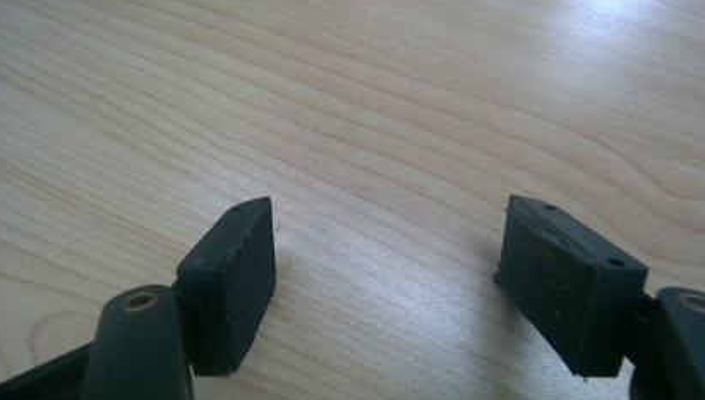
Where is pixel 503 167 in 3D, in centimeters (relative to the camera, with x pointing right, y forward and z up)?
(5.0, 12.3, 1.1)

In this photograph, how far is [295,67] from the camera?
5.90 inches

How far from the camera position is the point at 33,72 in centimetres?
15.3

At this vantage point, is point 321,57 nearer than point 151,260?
No

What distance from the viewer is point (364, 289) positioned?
10.4cm

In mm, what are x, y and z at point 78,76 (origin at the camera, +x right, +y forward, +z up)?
(-112, 151, 50)

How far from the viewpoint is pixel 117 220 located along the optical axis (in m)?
0.117

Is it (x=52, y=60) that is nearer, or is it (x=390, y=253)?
(x=390, y=253)

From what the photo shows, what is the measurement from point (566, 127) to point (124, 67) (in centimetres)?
17.4

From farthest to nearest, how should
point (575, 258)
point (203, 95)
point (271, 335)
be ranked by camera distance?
point (203, 95), point (271, 335), point (575, 258)

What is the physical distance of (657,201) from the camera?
11.5cm

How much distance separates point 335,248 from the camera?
0.362ft

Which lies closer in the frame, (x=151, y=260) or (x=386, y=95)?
(x=151, y=260)

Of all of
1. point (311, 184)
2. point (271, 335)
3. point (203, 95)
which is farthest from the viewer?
point (203, 95)

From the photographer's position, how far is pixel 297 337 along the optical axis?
98 millimetres

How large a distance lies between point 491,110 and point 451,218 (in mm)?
48

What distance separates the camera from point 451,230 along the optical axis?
0.112 m

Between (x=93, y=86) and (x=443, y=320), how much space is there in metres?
0.157

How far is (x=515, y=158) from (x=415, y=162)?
3.3cm

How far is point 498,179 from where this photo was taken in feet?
0.396

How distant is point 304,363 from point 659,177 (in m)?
0.125

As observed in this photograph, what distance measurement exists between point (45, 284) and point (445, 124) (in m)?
0.135

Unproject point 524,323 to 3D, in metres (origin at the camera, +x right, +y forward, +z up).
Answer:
(0.045, 0.098, -0.033)
